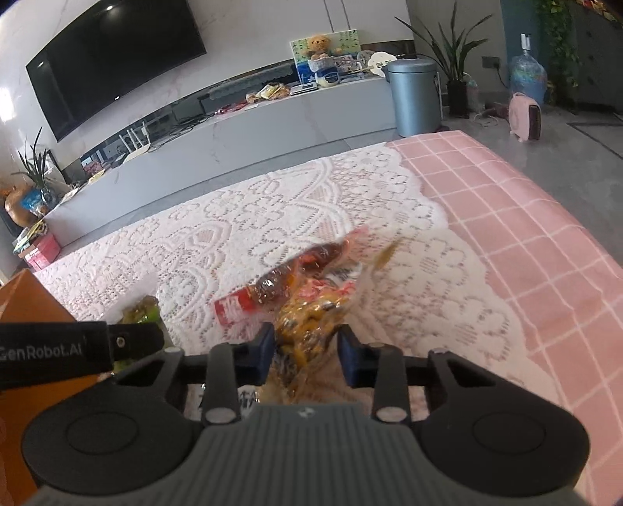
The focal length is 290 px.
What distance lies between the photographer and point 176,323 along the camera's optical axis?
0.765ft

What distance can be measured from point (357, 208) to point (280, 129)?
1.304 m

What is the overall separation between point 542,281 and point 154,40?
180.8 centimetres

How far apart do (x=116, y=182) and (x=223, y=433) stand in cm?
188.0

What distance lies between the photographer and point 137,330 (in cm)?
12.1

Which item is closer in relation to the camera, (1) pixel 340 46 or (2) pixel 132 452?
(2) pixel 132 452

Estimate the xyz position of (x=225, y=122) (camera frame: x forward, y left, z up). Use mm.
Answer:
(1347, 422, 726)

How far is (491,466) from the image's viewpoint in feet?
0.117

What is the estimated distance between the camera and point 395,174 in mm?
317

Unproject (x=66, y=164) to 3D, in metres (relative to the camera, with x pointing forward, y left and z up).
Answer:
(1.500, 1.759, 0.717)

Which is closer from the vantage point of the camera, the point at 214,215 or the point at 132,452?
the point at 132,452

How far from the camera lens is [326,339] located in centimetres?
12.8

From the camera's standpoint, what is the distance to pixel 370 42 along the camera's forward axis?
1.313 meters

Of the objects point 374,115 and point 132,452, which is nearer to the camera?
point 132,452

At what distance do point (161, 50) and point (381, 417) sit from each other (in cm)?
177.7

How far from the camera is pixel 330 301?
13.4cm

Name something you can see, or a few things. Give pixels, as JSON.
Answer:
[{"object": "snack packets", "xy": [308, 296]}]

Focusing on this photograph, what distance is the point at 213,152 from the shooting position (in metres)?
1.446
